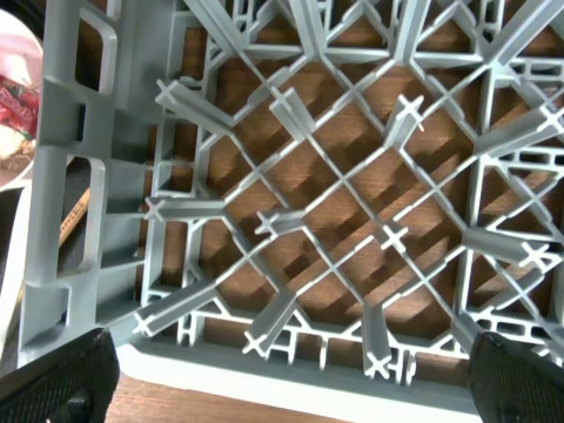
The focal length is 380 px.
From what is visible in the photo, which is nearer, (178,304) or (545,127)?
(545,127)

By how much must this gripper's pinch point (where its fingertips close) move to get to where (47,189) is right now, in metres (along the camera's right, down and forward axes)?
(-0.111, -0.044, 0.083)

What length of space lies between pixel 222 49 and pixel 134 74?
0.057m

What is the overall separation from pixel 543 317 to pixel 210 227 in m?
0.217

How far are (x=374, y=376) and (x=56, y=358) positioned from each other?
0.668 feet

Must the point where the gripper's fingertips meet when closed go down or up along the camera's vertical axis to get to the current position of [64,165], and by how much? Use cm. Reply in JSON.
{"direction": "up", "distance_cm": 5.6}

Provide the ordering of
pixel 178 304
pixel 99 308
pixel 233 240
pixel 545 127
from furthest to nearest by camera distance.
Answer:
pixel 233 240 → pixel 99 308 → pixel 178 304 → pixel 545 127

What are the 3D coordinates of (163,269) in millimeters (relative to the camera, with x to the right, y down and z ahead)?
(-84, 42, 276)

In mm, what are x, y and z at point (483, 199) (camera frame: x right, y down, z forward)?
(125, -8, 232)

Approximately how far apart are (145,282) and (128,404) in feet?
0.336

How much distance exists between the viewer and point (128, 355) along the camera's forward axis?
24.5cm

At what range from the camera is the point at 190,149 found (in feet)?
0.879

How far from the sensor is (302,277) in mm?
257

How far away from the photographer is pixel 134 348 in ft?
0.804

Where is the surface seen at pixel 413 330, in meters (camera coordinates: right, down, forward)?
(0.084, 0.076, 0.242)

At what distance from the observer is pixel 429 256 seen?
9.45 inches

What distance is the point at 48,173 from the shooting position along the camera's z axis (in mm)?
178

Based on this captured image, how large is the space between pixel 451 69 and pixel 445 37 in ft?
0.068

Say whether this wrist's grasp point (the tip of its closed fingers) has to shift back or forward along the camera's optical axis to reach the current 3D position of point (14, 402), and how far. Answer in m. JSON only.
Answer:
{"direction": "back", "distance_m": 0.032}

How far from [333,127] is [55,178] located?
16.1 cm

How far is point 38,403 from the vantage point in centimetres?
6.8

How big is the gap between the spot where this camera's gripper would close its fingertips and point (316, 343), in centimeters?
16.4

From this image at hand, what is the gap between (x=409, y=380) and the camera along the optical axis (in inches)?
8.95

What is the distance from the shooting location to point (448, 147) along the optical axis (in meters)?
0.237

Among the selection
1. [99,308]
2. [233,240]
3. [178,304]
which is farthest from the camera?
[233,240]

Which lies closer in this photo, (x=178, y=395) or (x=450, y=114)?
(x=450, y=114)
